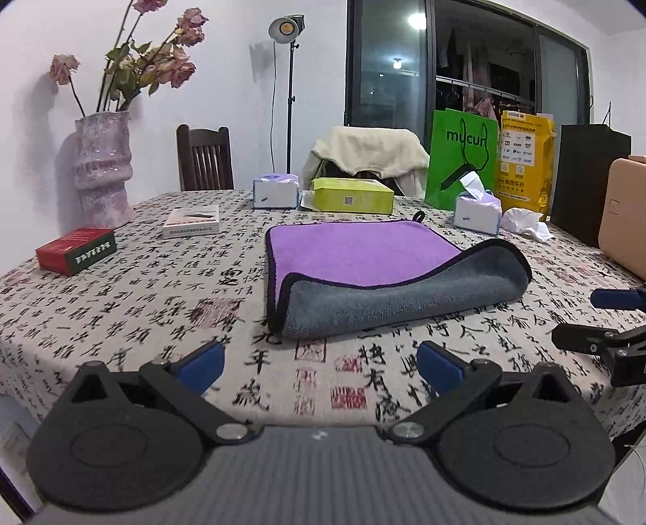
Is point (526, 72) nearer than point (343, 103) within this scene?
No

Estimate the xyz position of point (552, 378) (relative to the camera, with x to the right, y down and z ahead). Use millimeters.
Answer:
(74, 35, 71)

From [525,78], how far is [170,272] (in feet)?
13.715

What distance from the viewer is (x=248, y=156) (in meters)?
1.658

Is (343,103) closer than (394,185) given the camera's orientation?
No

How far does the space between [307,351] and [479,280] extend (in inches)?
7.67

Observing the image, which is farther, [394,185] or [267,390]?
[394,185]

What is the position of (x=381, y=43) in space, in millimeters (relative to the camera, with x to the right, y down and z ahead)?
(459, -1719, 1792)

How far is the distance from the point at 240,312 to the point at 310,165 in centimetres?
137.5

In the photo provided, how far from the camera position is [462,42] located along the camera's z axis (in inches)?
96.37

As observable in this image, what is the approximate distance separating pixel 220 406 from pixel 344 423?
7.6cm

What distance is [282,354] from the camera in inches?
8.47

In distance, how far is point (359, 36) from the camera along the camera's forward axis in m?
1.754

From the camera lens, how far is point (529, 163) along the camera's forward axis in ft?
2.135

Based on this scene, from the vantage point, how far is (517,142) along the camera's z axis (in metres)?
0.650

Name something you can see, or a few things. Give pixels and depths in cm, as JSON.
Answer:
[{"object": "worktop", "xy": [120, 306], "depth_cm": 25.7}, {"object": "towel", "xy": [387, 275], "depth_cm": 33.8}]

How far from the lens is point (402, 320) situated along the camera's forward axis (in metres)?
0.255

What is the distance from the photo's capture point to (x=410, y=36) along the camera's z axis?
173.9cm
